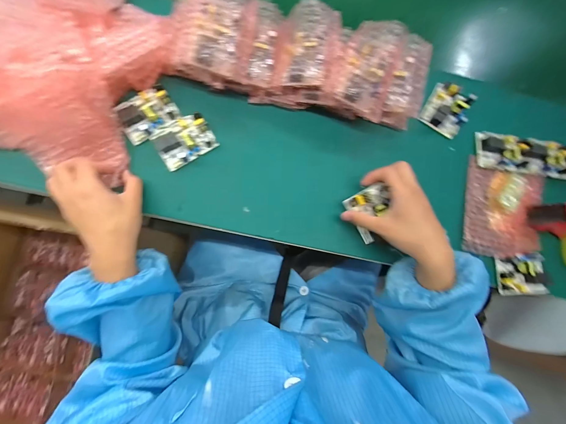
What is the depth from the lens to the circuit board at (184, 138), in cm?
35.6
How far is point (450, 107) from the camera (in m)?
0.392
